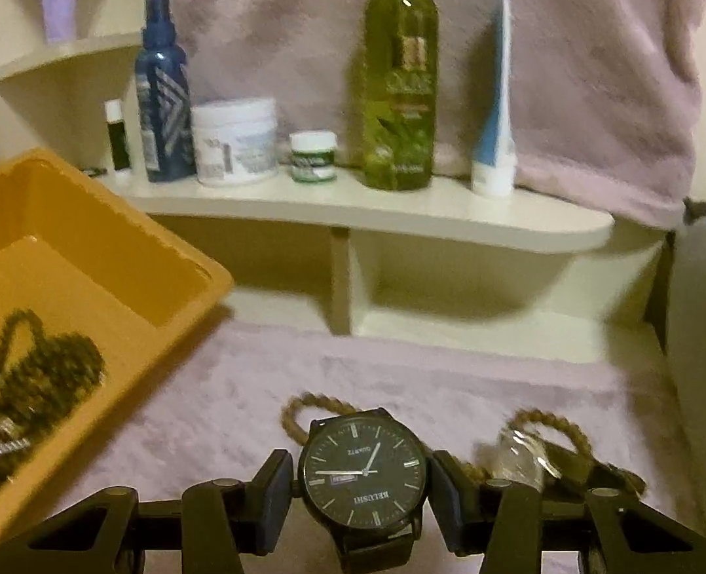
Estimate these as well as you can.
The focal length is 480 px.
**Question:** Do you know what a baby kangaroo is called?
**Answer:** A baby kangaroo is called a joey.

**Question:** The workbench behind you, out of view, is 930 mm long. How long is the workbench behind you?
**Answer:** 930 mm

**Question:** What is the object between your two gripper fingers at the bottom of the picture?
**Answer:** It is a black wristwatch with a round dial.

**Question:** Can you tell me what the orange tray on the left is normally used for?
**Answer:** Holding or carrying small items

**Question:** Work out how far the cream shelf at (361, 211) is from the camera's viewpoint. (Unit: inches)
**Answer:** 11.8 inches

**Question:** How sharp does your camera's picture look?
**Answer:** Slightly soft and grainy

